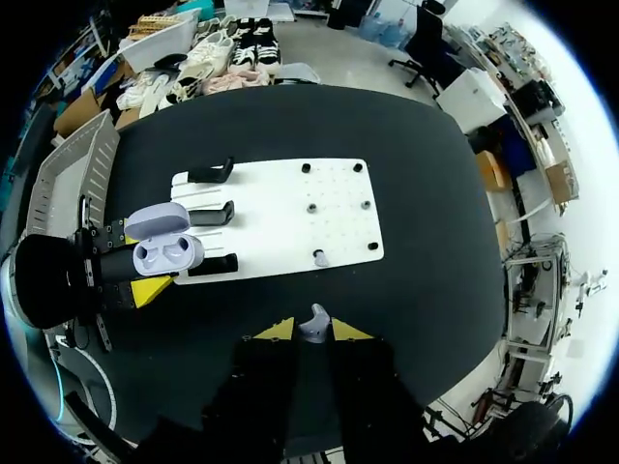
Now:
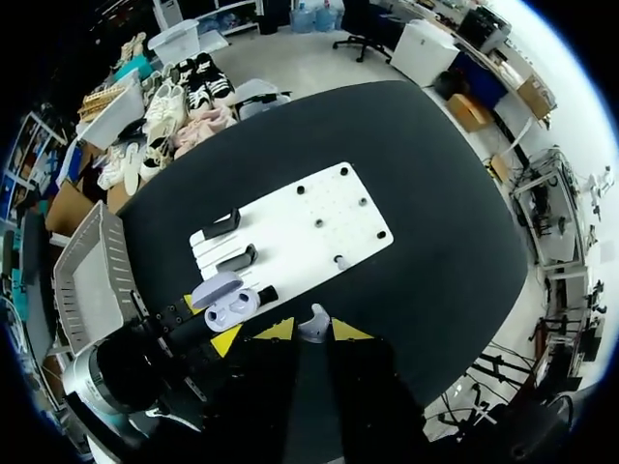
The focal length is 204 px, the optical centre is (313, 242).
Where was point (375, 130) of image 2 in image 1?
[403, 144]
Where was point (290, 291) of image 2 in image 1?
[254, 268]
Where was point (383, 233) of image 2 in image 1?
[376, 245]
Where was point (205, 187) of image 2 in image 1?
[211, 131]
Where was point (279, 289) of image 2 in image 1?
[241, 261]
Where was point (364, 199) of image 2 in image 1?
[368, 203]
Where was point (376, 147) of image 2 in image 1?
[398, 159]
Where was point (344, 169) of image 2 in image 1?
[359, 166]
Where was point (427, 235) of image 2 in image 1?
[418, 265]
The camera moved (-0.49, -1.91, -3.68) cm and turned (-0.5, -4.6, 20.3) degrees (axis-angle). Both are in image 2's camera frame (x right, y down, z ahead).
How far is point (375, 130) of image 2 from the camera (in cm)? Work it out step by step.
Match in image 1: (403, 144)
Lens distortion: too large to triangulate
Estimated depth ≈ 36.0 cm
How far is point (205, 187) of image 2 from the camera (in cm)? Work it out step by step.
Match in image 1: (211, 131)
Lens distortion: too large to triangulate
Estimated depth ≈ 31.8 cm
